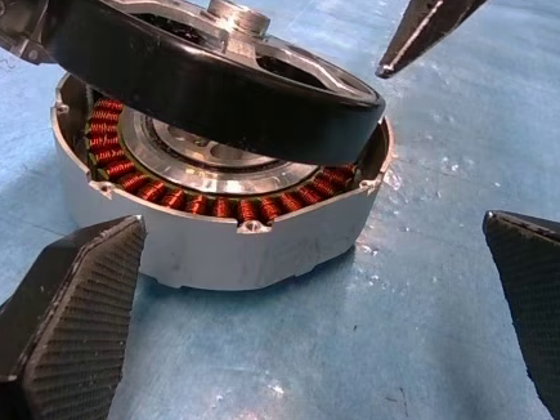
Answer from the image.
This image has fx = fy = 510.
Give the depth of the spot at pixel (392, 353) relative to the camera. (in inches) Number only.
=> 5.0
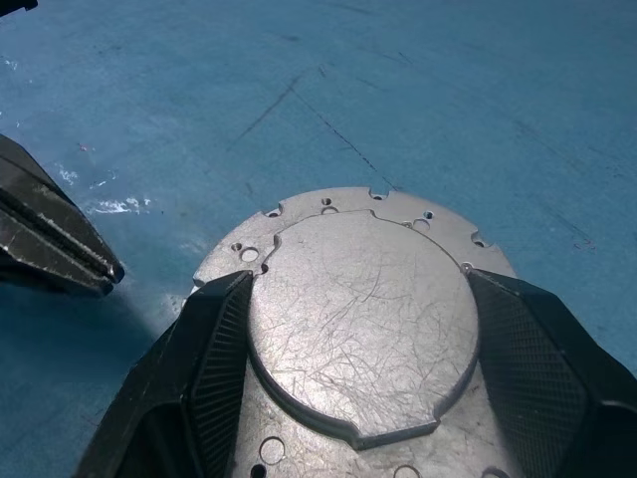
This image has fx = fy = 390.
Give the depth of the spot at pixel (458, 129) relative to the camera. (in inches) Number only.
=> 8.1
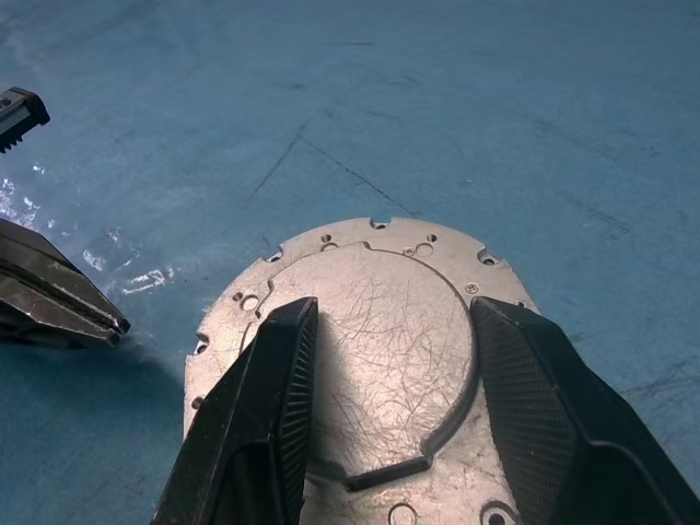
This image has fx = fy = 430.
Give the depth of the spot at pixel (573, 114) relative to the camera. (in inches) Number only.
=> 8.5
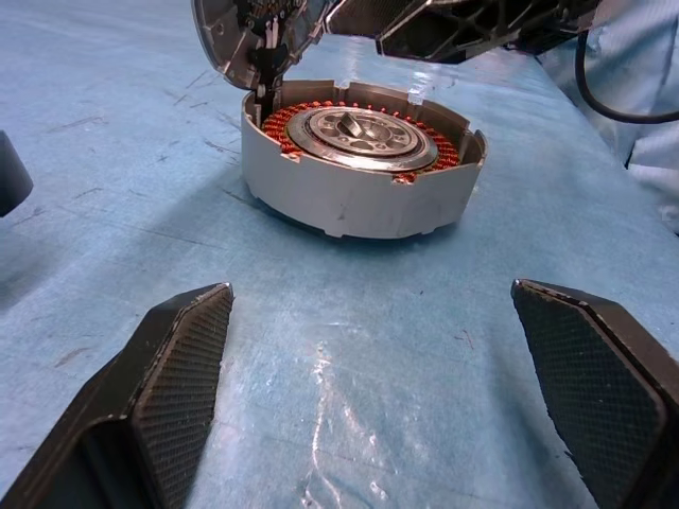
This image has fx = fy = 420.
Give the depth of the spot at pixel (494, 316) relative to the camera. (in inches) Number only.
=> 5.1
